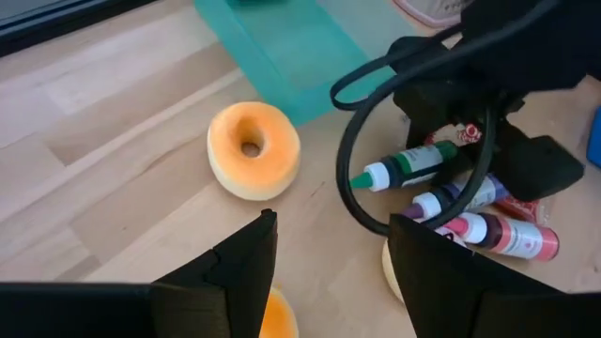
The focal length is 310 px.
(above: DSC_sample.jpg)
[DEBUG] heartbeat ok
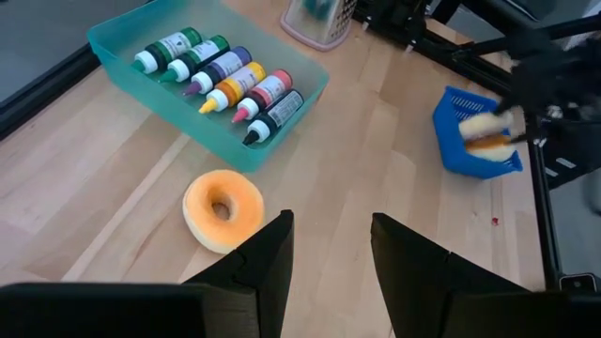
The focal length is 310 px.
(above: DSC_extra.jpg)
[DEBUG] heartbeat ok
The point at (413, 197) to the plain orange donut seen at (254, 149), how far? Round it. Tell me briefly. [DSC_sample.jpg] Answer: 0.16 metres or so.
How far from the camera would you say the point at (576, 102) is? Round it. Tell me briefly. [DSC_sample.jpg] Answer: Around 0.47 metres.
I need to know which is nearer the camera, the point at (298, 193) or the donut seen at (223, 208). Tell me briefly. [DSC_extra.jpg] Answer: The donut seen at (223, 208), by the look of it.
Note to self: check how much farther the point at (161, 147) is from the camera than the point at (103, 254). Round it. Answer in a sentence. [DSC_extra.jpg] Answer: It's 0.08 metres farther away.
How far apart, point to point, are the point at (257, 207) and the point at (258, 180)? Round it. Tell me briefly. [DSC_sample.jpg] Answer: About 0.04 metres apart.
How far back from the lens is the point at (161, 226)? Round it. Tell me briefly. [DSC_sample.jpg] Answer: 0.26 metres.
